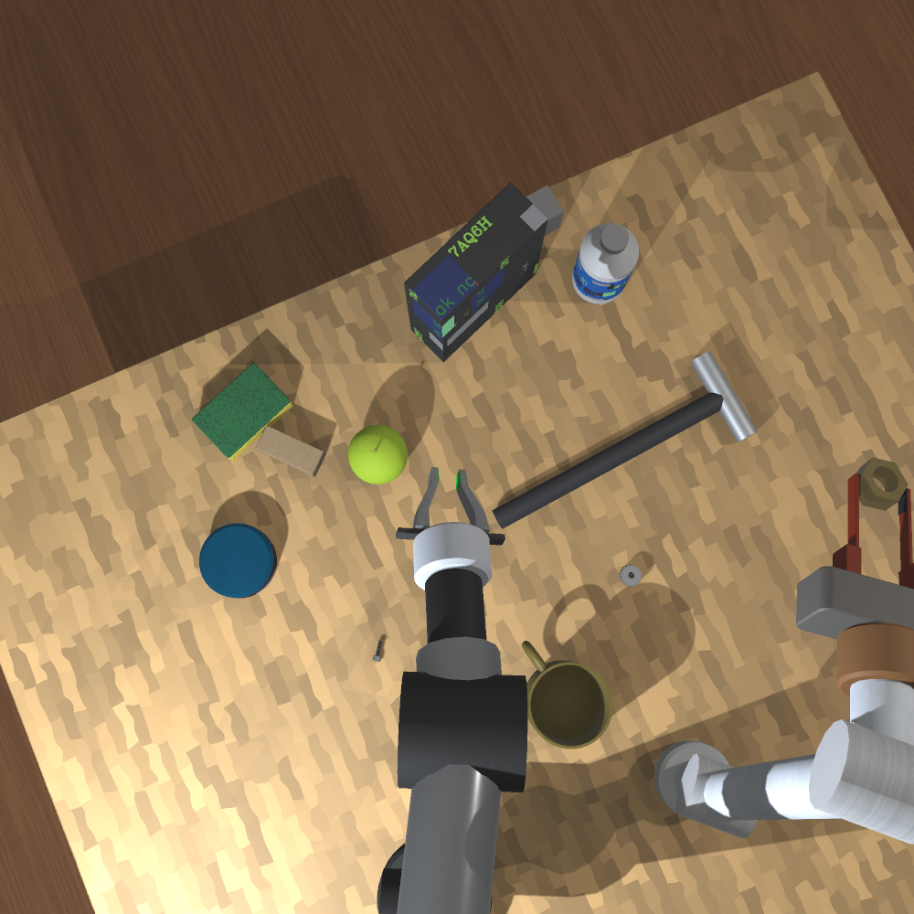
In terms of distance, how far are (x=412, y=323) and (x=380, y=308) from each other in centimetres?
6.9

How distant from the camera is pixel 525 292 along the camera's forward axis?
1373 mm

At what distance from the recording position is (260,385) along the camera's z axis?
1325mm

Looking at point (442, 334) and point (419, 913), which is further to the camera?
point (442, 334)

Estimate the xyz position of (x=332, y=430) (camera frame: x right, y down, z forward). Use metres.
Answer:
(-0.149, -0.031, 1.347)

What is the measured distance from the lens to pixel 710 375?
1331mm

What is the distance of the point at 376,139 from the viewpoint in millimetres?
2279

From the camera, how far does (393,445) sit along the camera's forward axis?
128.5 cm

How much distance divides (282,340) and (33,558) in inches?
15.29

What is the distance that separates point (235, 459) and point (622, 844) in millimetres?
629

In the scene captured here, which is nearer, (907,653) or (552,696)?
(907,653)

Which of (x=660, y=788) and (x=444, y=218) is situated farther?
(x=444, y=218)

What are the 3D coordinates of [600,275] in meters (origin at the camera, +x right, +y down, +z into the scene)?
(0.161, -0.204, 1.272)

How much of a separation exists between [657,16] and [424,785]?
1.877m

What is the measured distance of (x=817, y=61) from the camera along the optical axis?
230.3cm

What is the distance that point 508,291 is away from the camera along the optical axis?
52.24 inches

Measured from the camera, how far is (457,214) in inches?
88.77
